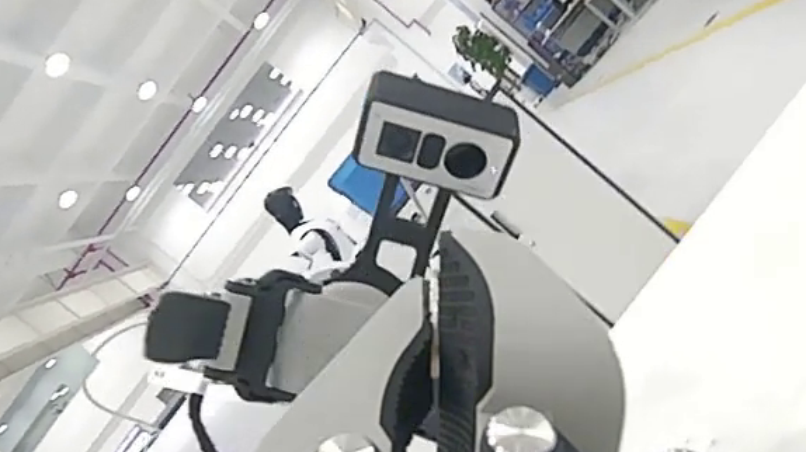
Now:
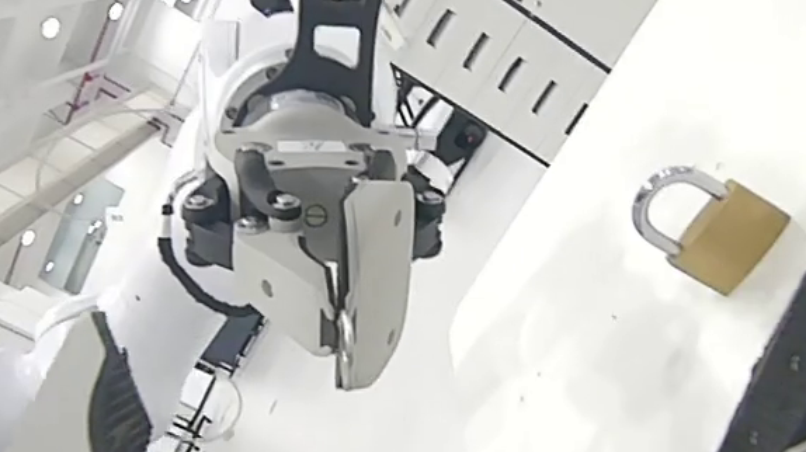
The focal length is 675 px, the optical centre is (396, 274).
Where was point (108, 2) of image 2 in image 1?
[128, 184]
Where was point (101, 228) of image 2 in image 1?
[66, 396]
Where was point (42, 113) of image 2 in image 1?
[38, 275]
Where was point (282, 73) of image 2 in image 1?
moved
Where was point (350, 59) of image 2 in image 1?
moved
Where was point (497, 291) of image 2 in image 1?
out of view
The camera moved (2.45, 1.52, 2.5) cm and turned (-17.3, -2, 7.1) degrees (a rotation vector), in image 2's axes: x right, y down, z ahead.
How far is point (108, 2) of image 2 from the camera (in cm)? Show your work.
Match in image 1: (128, 184)
Lens distortion: small
Corrected for the turn = (128, 184) rotated by (17.3, 2, -7.1) degrees = (111, 1)
Disparity in x = 111 − 108 = 3 px, too small to triangulate
Estimated depth ≈ 535.5 cm
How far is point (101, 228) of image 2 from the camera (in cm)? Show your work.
Match in image 1: (66, 396)
Lens distortion: small
Corrected for the turn = (66, 396) rotated by (17.3, 2, -7.1) degrees = (105, 228)
Disparity in x = 105 − 101 = 4 px, too small to triangulate
Estimated depth ≈ 518.8 cm
